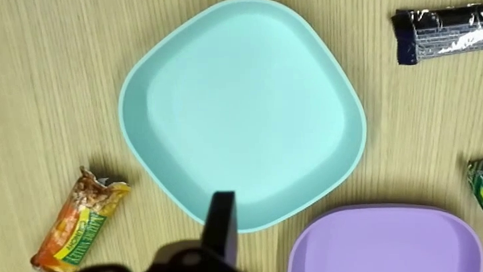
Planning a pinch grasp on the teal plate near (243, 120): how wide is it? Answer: 0.186 metres
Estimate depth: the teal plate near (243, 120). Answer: 0.434 metres
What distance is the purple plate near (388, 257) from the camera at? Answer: 0.483 metres
